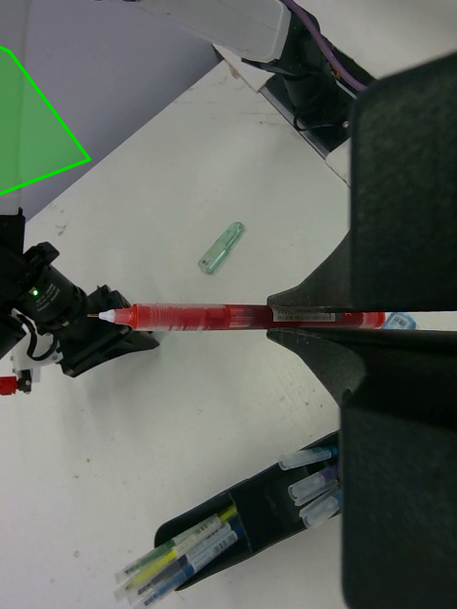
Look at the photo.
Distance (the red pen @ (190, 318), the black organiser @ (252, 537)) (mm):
255
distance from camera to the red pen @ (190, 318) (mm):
131
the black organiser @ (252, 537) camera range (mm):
300
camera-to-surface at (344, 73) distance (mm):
518
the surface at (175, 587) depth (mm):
301
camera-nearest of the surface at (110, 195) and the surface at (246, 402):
surface at (246, 402)
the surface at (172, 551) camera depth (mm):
314
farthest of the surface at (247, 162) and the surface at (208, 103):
surface at (208, 103)
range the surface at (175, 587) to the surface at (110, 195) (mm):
608
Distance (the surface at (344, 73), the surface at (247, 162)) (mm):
180
